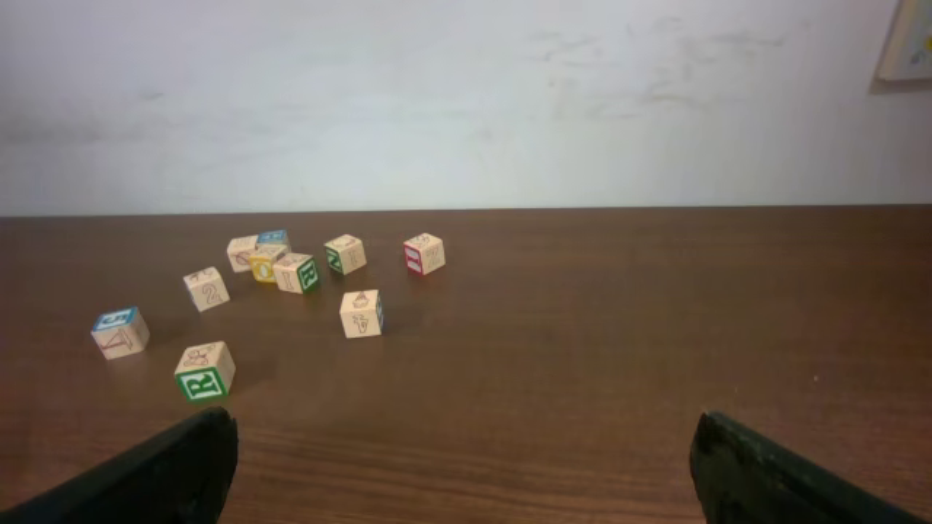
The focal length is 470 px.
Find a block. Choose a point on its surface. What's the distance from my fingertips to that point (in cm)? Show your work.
Where the fingertips would meet: at (460, 433), depth ≈ 9.5 cm
Block: at (121, 329), depth ≈ 40.4 cm
Forward = object depth - fingertip depth = 40.4 - 9.5 = 30.9 cm
Right of the fingertips ≈ -29.3 cm
Down from the fingertips ≈ 2.5 cm
Straight-line distance = √(forward² + right² + down²) = √(30.9² + (-29.3)² + 2.5²) = 42.7 cm
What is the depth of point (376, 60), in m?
0.569
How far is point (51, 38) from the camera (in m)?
0.620
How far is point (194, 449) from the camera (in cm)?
8.0
